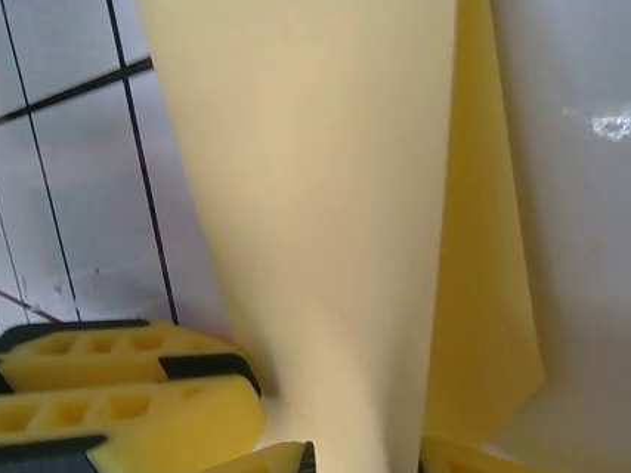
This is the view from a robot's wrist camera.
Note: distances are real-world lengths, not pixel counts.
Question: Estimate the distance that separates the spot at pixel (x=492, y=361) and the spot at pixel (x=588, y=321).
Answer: 17 mm.

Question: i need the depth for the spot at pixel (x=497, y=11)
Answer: 80 mm.

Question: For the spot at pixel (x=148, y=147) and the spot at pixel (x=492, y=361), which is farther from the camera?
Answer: The spot at pixel (x=148, y=147).

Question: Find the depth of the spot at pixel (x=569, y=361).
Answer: 83 mm.

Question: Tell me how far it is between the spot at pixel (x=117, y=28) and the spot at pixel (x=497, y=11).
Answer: 124 mm.

